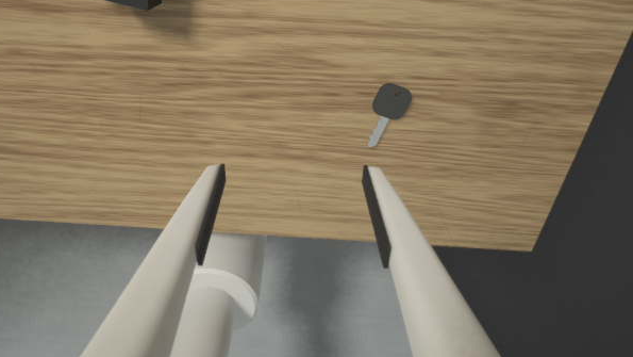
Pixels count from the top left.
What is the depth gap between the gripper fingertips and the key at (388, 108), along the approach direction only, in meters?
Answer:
0.158 meters
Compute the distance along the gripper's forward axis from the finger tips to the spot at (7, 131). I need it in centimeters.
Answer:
16.6 centimeters
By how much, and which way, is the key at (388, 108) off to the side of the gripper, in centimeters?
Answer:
right by 7.0 centimeters
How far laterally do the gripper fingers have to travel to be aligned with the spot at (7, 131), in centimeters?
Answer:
left by 23.0 centimeters
